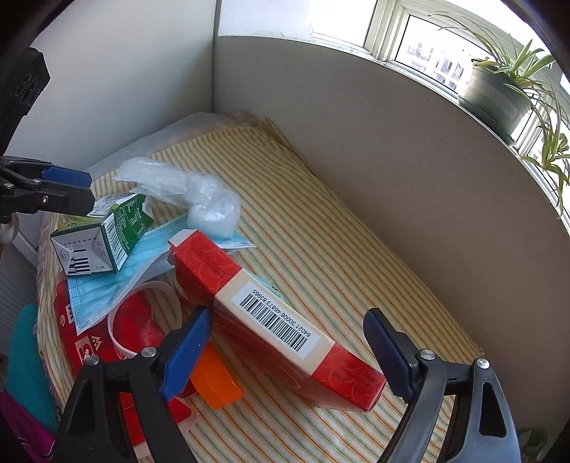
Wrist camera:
Camera distance of the red box near (278,320)?
Answer: Somewhere near 9.8 cm.
Depth check: which is nearer the camera, pixel (355,90) or pixel (153,310)?
Answer: Pixel (153,310), by the look of it.
depth from camera for pixel (305,370)
Answer: The depth is 8.7 cm.
Need the farther of pixel (254,105) and pixel (320,93) from the camera.
Answer: The more distant is pixel (254,105).
I'd like the distance from the camera to pixel (242,177).
Answer: 26.8 cm from the camera.
For this image, determine the depth of pixel (257,192).
Answer: 25.2 cm from the camera.
